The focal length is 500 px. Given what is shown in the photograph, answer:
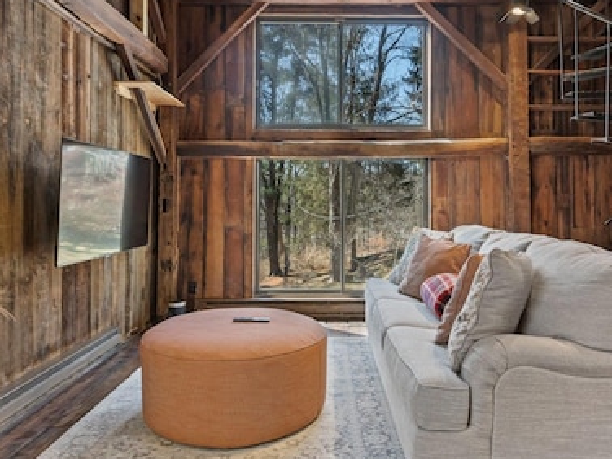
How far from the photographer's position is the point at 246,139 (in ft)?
16.2

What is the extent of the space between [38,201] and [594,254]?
286cm

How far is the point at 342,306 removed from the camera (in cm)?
493

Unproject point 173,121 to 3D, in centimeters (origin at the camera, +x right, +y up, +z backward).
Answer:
(-125, 103, -483)

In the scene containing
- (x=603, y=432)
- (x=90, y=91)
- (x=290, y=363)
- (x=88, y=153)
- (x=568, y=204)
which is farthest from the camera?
(x=568, y=204)

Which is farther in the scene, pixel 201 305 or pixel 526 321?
pixel 201 305

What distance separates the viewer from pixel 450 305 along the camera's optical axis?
2.36 m

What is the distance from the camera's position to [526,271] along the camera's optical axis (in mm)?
1962

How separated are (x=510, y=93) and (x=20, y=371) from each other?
4.41 meters

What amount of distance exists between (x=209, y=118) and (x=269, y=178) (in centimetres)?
83

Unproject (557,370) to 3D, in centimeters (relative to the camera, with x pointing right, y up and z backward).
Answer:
(90, -50, -178)

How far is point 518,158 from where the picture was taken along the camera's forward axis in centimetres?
465

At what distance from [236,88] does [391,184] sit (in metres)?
1.80

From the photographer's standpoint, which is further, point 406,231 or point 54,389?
point 406,231

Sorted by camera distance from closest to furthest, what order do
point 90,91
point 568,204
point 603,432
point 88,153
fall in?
point 603,432
point 88,153
point 90,91
point 568,204

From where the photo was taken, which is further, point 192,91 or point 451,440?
point 192,91

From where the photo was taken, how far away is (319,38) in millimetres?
4935

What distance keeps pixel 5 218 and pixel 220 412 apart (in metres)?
1.48

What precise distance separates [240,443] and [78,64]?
2613 millimetres

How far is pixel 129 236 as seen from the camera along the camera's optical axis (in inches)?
148

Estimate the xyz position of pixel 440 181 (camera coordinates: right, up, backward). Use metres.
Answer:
(1.33, 0.48, -4.88)

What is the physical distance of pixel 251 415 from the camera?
2320 millimetres

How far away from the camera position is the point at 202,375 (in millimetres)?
2300
